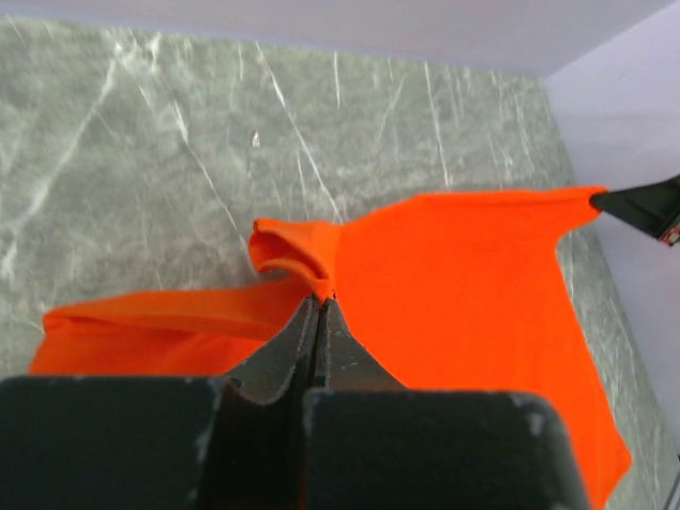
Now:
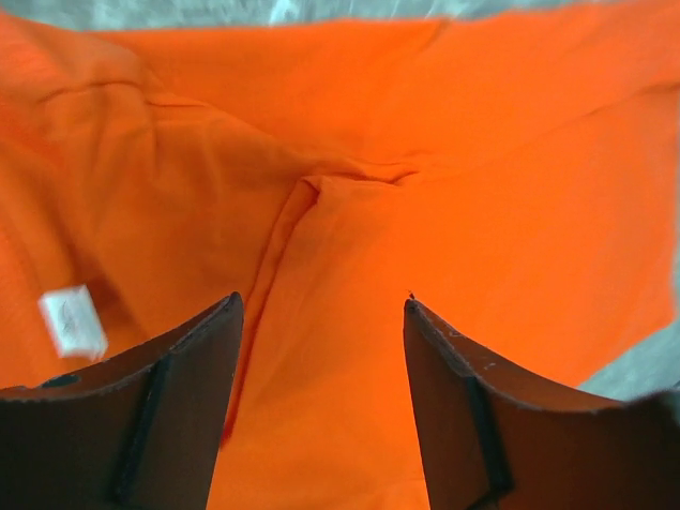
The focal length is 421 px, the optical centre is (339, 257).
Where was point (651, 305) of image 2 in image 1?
[606, 456]
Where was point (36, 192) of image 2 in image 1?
out of view
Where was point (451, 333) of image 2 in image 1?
on the gripper
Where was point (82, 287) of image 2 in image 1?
out of view
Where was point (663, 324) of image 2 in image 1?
[623, 468]
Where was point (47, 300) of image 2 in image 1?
out of view
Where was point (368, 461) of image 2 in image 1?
out of view
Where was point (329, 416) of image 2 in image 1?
out of view
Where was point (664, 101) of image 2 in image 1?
[550, 301]
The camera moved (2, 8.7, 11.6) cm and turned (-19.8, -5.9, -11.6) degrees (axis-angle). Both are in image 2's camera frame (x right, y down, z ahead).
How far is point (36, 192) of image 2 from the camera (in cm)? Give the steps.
In image 1: out of view, so can't triangulate
Estimated depth ~ 16.5 cm
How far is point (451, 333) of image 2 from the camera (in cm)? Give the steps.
In image 1: it moves with the camera, so can't triangulate
Estimated depth ~ 10.9 cm
